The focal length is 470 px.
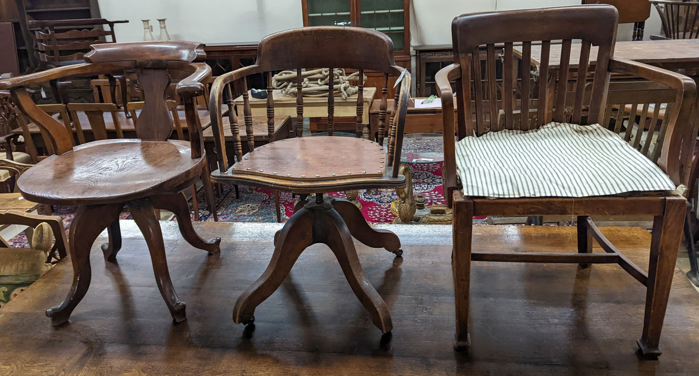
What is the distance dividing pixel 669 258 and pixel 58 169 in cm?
173

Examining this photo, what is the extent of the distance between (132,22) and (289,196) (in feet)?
11.5

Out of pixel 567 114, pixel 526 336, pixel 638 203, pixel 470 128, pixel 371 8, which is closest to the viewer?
pixel 638 203

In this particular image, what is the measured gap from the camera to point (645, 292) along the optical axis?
1.54m

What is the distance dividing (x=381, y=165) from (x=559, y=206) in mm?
475

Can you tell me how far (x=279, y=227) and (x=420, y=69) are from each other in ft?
11.1

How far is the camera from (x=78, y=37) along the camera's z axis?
15.5 feet

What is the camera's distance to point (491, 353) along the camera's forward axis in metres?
1.31

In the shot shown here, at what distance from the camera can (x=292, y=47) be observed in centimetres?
163

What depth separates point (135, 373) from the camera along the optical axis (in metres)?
1.28

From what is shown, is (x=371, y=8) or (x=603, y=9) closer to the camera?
(x=603, y=9)

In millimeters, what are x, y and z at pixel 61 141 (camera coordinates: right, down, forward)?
(-982, -158, 1614)

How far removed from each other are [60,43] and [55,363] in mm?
5234

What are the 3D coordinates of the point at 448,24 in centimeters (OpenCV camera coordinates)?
(110, -182, 527)

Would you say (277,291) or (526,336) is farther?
(277,291)

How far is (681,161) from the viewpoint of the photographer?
3.67 feet

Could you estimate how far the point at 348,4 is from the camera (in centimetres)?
495

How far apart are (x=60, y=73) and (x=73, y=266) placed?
2.09 feet

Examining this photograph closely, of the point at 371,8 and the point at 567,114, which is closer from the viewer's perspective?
the point at 567,114

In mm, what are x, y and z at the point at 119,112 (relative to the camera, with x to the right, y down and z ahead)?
(-1809, -593, 3729)

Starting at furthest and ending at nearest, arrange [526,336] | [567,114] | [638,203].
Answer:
[567,114] → [526,336] → [638,203]

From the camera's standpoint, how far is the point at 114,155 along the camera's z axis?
1590 mm

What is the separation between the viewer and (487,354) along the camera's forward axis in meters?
1.30
